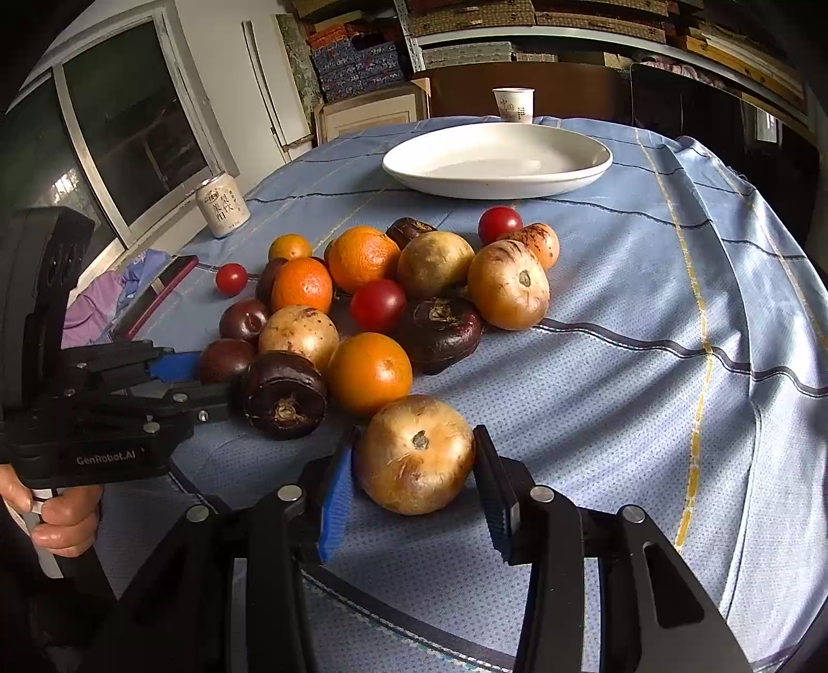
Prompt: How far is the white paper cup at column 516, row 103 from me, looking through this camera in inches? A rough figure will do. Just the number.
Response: 15

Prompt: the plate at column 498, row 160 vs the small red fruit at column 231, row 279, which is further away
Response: plate

